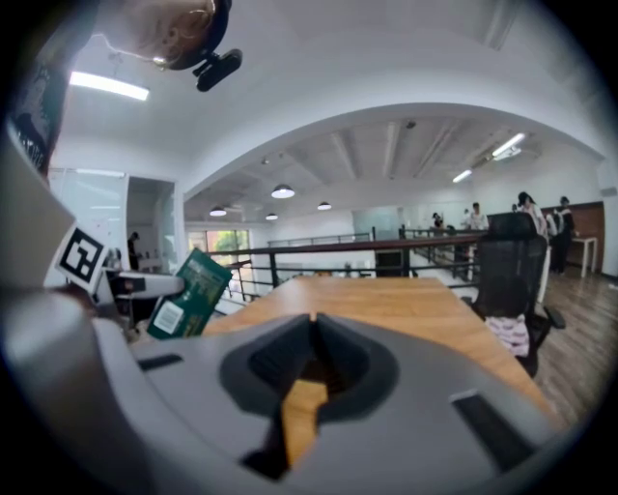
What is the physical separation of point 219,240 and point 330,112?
707.6 centimetres

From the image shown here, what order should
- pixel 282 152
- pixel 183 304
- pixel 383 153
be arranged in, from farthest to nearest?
1. pixel 383 153
2. pixel 282 152
3. pixel 183 304

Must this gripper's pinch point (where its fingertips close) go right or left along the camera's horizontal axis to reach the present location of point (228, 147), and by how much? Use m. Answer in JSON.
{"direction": "left", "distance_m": 1.187}

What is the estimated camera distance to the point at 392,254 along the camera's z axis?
485.6 centimetres

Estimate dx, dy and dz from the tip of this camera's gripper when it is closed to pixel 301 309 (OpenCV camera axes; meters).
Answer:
(-0.045, 0.240, 0.486)

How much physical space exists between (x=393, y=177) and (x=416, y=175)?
3.254ft

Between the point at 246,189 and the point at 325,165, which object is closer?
the point at 325,165

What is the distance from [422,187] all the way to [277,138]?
6.313 m

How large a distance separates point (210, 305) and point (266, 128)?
1880 millimetres

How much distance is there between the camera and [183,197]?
7.752 feet

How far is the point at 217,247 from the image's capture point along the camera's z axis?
621.2 centimetres

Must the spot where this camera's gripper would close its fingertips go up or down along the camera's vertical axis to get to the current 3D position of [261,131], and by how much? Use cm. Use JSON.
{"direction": "up", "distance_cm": 135.4}

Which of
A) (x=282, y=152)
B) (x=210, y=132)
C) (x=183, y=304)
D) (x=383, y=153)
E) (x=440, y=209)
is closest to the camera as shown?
(x=183, y=304)

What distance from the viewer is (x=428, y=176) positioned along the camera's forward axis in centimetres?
493.4

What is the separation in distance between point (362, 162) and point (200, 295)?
582.0 cm

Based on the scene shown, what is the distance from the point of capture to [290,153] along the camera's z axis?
379.2 cm

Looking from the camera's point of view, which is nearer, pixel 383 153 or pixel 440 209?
pixel 383 153

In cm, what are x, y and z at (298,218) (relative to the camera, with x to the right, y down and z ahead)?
(-74.6, -120.6, 716.2)

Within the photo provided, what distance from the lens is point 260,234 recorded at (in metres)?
7.277

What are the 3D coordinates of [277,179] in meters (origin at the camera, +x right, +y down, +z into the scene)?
(-1.395, -2.419, 5.257)

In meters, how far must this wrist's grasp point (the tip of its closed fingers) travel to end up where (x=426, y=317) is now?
0.556

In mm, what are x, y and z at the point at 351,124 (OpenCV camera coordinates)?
(363, -1154, 1171)

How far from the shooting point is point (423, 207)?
5.132 metres

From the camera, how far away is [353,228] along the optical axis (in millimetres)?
6321

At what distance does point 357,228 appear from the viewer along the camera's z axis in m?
6.299

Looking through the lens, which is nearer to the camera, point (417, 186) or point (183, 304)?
point (183, 304)

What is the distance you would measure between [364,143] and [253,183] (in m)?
4.240
